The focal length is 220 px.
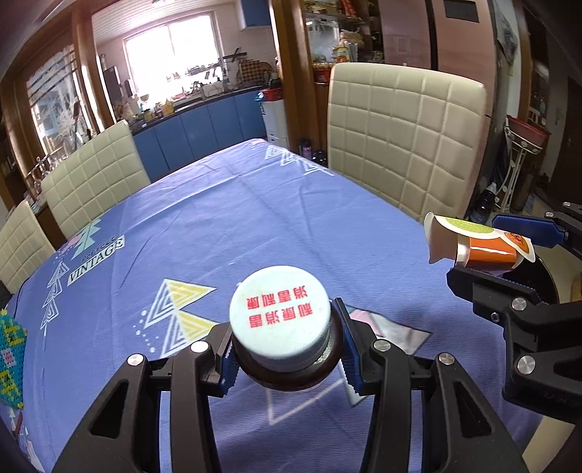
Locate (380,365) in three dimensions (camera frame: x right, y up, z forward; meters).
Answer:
(0.033, -0.043, 0.069)

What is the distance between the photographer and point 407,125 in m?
0.37

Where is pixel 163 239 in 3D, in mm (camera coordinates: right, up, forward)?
(-195, 12, 304)

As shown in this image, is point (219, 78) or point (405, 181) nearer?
point (405, 181)

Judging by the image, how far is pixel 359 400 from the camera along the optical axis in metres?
0.14

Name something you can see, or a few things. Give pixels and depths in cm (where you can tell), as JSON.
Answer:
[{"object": "beaded mat", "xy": [10, 357]}, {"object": "blue patterned tablecloth", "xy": [218, 226], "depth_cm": 30.4}, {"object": "white cap", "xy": [279, 320], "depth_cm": 6.0}]

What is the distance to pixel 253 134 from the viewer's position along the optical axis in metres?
2.89

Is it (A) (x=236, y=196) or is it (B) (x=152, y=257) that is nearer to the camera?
(B) (x=152, y=257)

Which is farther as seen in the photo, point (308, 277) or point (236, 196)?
point (236, 196)

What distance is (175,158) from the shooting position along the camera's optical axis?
8.286 feet

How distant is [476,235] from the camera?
8.8cm

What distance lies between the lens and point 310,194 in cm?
32.7

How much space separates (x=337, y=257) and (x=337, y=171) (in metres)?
0.45

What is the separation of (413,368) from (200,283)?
22.6 cm

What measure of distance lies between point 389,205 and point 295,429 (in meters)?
0.29

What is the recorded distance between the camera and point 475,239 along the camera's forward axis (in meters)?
0.09

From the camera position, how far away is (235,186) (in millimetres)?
375

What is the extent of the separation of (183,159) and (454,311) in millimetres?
3167
